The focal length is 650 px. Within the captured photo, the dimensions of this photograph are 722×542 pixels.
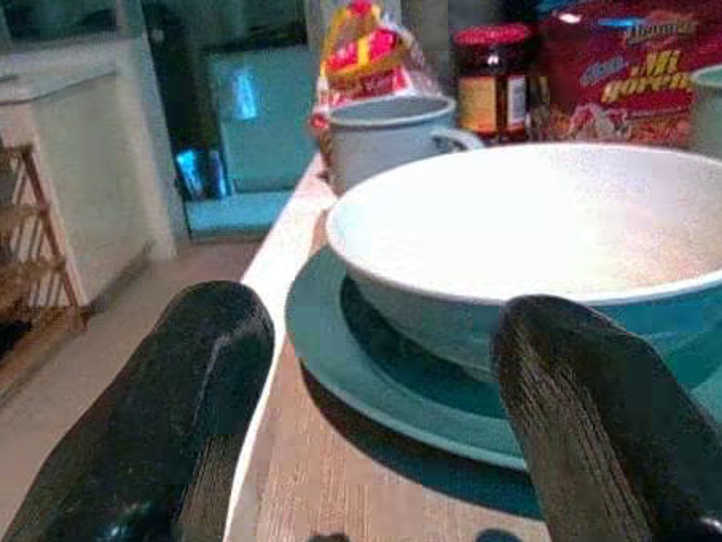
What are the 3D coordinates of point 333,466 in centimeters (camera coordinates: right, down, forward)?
(-0.9, 6.6, 22.0)

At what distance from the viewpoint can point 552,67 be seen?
48.4cm

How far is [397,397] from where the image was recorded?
21.6 cm

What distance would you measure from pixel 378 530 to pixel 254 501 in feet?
0.137

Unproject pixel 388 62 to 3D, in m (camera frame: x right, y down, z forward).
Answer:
(0.020, -0.157, 0.485)

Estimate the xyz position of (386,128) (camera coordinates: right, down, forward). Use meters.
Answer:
(0.014, -0.083, 0.374)

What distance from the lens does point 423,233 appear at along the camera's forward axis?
285 mm

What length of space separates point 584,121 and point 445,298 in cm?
34.9

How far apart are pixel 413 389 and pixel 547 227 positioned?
0.337 feet

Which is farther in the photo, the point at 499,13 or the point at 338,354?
the point at 499,13

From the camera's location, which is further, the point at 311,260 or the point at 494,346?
the point at 311,260

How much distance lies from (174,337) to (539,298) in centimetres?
5.4

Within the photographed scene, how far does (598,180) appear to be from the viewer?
0.288 metres

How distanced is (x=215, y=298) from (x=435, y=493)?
14.0 cm

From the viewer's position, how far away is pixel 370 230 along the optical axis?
269mm

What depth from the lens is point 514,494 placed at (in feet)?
0.662

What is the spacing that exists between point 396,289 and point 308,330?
0.066 m

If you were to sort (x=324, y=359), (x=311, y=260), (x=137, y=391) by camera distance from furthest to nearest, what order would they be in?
(x=311, y=260) > (x=324, y=359) > (x=137, y=391)

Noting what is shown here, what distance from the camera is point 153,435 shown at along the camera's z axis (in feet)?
0.209

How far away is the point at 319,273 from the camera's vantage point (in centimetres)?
29.3

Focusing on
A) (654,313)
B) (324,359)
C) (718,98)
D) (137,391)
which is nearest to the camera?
(137,391)

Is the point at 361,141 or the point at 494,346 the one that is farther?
the point at 361,141

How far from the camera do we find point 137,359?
7.6 centimetres
